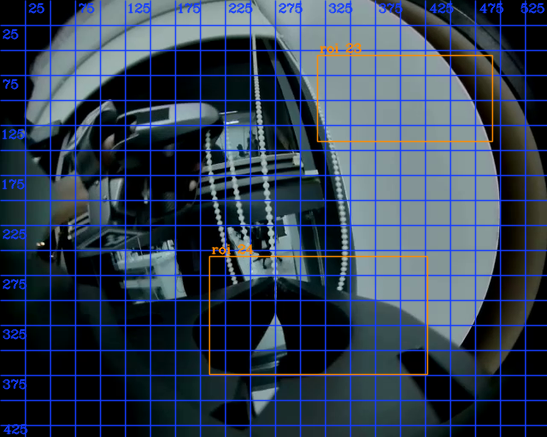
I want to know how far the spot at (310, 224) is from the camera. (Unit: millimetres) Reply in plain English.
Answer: It's 391 millimeters away.
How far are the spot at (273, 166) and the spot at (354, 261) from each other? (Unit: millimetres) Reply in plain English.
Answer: Approximately 272 millimeters.
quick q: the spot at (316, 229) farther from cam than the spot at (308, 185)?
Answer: yes
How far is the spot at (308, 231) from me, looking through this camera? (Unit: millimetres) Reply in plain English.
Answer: Around 422 millimeters.
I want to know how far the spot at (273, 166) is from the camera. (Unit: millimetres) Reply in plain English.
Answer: The camera is 266 millimeters from the spot at (273, 166).
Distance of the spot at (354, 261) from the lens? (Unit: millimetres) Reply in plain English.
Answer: That's 251 millimeters.
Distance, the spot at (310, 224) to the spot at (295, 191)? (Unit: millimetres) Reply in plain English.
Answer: About 151 millimeters, straight-line.
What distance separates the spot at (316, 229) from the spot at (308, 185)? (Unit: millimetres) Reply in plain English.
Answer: Close to 138 millimeters.
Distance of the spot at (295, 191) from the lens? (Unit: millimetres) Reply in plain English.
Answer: Approximately 281 millimeters.
